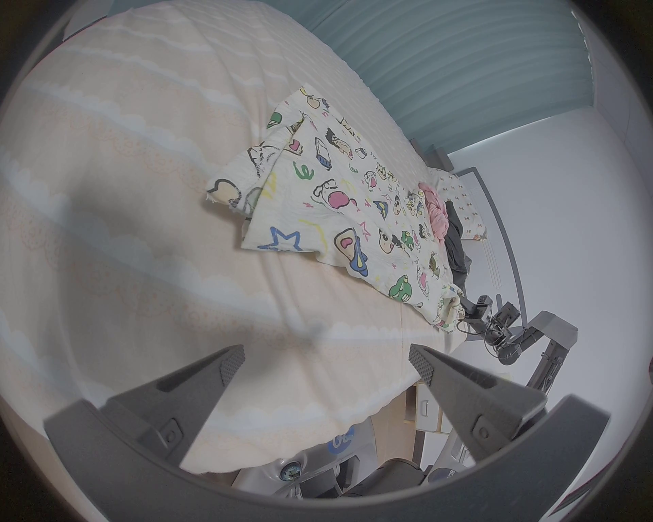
How far off is the point at (227, 364) from whoever took this picture?
Answer:
7.0 cm
How far off is the point at (448, 159) from whoever took this picture?
Answer:
139.8 cm
How far off is the point at (381, 382) from whoever took this picture?
Answer:
18.4 cm
How far off is the point at (310, 259) from whoever took this picture?
Answer:
14.8 cm
How far off is the point at (472, 348) from whoever took this picture?
Answer:
94.8 cm
